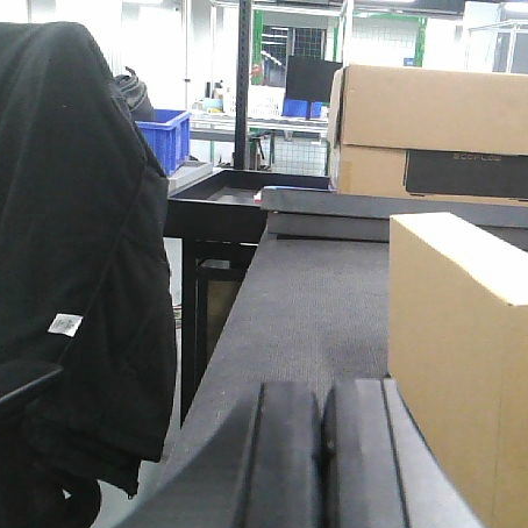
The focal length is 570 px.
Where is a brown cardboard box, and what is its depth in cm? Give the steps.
Position in the image: (455, 136)
Endpoints: (469, 200), (477, 74)
Apparent span = √((477 − 469)² + (200 − 74)²) = 126 px
Actual span ≈ 21.5 cm
Distance from the camera = focal length × actual span / apparent span = 570 × 21.5 / 126 = 97.3 cm
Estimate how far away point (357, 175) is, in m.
1.01
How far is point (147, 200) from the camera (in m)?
0.92
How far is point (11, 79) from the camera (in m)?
0.86
